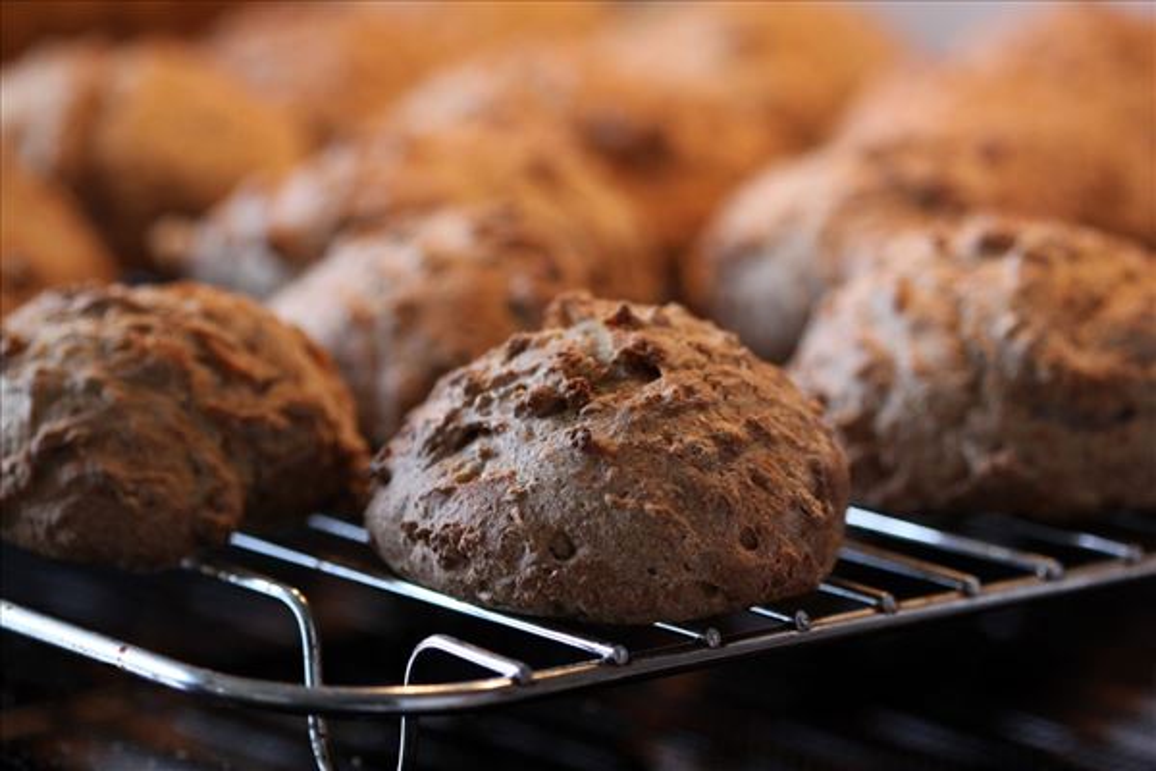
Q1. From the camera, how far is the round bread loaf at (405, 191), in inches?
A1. 19.6 inches

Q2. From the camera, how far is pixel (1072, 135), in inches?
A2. 21.1 inches

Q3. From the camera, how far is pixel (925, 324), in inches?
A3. 17.1 inches

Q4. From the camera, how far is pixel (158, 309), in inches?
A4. 16.2 inches

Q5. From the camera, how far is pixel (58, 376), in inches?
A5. 15.6 inches

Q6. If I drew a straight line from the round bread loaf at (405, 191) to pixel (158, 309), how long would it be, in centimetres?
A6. 9.8 centimetres

